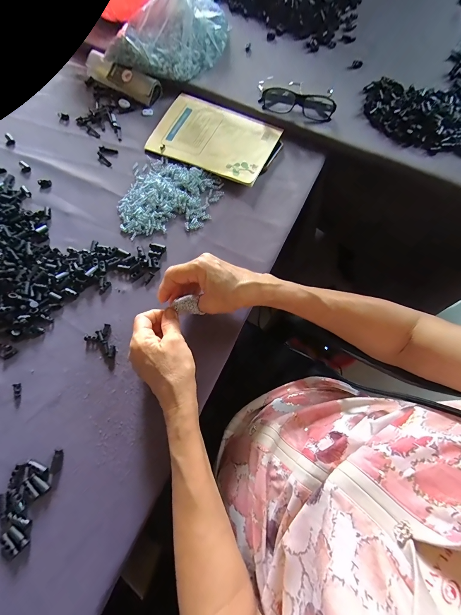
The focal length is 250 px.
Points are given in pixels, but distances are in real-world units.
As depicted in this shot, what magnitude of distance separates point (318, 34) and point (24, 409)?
2.840ft

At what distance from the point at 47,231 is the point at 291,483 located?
18.31 inches

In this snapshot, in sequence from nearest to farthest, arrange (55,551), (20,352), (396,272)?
(55,551), (20,352), (396,272)

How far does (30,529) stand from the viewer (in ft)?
0.886

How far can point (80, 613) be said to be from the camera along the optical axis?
250 mm

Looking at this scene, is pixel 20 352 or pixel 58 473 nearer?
pixel 58 473

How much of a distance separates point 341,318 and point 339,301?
0.021 m

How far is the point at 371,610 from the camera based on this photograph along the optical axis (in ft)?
0.489

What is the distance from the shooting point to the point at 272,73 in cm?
51.0

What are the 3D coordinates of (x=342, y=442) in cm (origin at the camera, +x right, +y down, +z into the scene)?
(10.9, 13.1, 24.5)

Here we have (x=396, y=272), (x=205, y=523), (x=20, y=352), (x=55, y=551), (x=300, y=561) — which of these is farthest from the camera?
(x=396, y=272)

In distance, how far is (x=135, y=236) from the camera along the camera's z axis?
0.390m

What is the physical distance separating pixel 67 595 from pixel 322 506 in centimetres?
27.5

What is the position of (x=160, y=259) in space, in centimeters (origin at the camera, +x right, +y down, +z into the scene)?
(-10.4, -7.1, 37.5)

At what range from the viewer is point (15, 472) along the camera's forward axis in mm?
283

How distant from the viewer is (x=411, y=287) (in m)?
0.669

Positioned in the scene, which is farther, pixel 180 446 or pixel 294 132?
pixel 294 132

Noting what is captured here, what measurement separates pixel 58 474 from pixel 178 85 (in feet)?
2.150

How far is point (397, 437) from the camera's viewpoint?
0.207m

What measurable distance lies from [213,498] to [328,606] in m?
0.121

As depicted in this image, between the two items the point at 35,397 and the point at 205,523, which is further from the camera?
the point at 35,397

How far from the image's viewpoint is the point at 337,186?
0.540 m

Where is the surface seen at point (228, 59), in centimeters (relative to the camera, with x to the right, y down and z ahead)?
(-0.4, -50.6, 51.7)
